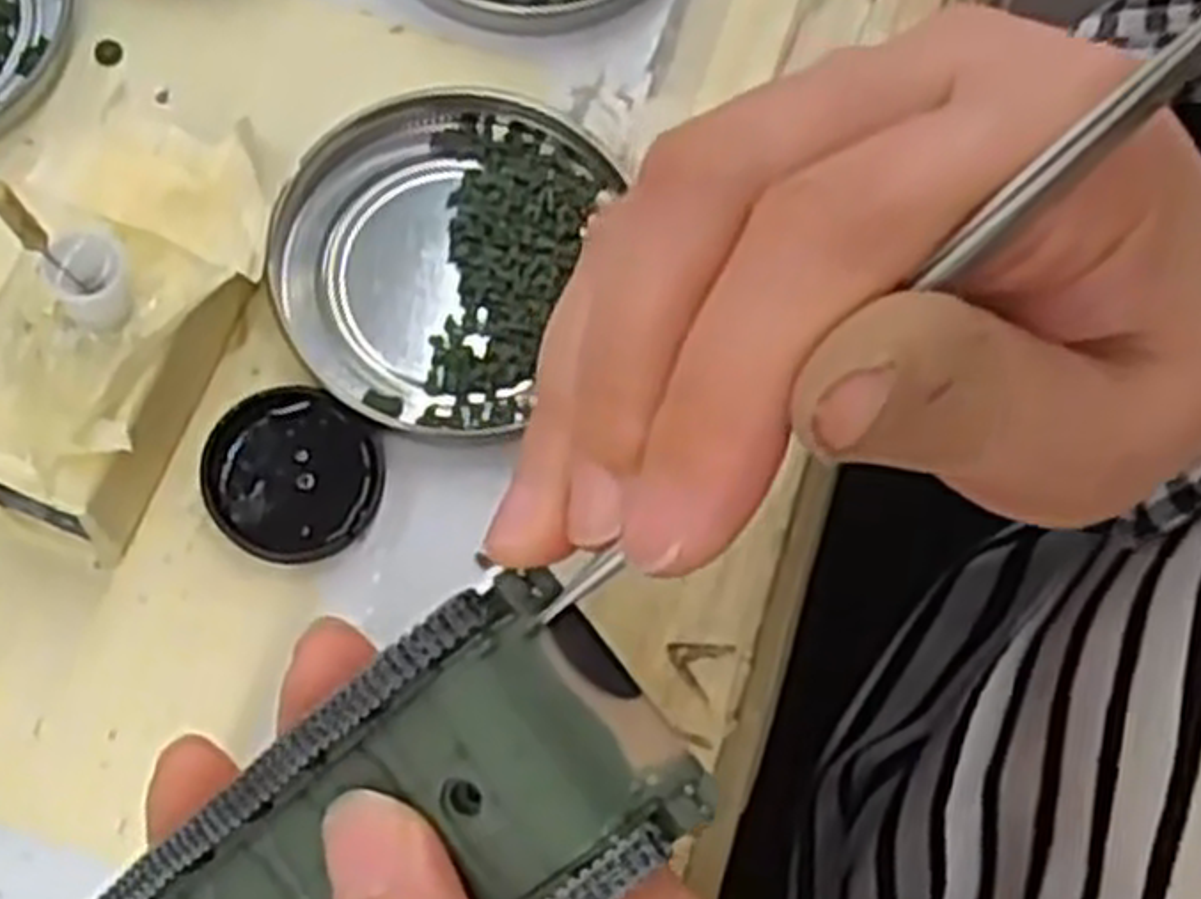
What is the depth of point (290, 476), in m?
0.270
